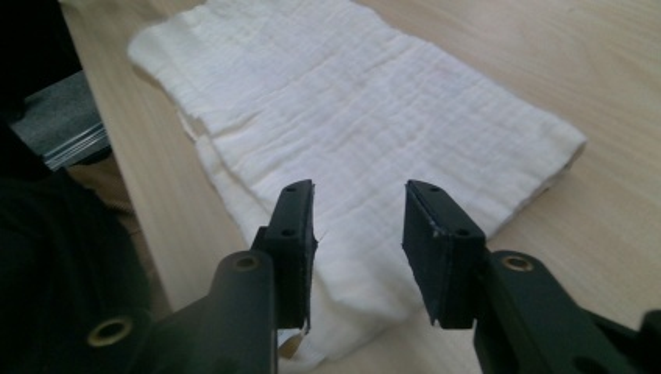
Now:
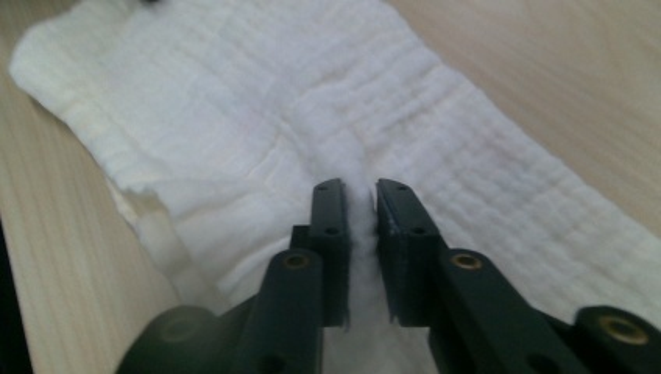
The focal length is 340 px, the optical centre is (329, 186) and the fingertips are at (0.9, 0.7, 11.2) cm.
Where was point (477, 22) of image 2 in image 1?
[485, 49]
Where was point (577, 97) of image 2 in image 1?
[568, 95]
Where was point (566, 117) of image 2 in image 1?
[561, 110]
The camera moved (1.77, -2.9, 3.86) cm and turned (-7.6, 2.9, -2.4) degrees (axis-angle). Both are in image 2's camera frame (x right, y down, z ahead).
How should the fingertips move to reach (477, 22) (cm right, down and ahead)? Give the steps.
Same point in image 1: (485, 49)
Lens distortion: small
Corrected for the turn = (485, 49) rotated by (7.6, -2.9, 2.4) degrees = (480, 4)
Disparity in y = 4 - 22 = -18 px
Pixels from centre = 4 - 186 = -182 px
Depth = (focal length * move down - pixels from centre * move ahead) / disparity = (340 * (-2.9) - (-182) * 3.86) / (-18) = (-986 - (-702.52)) / (-18) = -283.48 / (-18) = 15.7 cm
Right of the camera = (x - centre x) * depth / focal length = (477 - 329) * 15.7 / 340 = 6.8 cm
Down from the camera = (y - centre y) * depth / focal length = (22 - 186) * 15.7 / 340 = -7.6 cm
From the fingertips = (right, down, depth) - fingertips = (6.8, -7.6, 15.7) - (0.9, 0.7, 11.2) = (5.9, -8.3, 4.5) cm
Is that point where the fingertips would close? no
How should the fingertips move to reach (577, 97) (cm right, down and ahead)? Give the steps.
Same point in image 1: (568, 95)
Lens distortion: small
Corrected for the turn = (568, 95) rotated by (7.6, -2.9, 2.4) degrees = (557, 59)
Disparity in y = 59 - 97 = -38 px
Pixels from centre = 59 - 186 = -127 px
Depth = (focal length * move down - pixels from centre * move ahead) / disparity = (340 * (-2.9) - (-127) * 3.86) / (-38) = (-986 - (-490.22)) / (-38) = -495.78 / (-38) = 13.0 cm
Right of the camera ~ 9.6 cm
Down from the camera ~ -3.5 cm
From the fingertips = (right, down, depth) - fingertips = (9.6, -3.5, 13.0) - (0.9, 0.7, 11.2) = (8.7, -4.2, 1.8) cm
Is that point where the fingertips would close? no
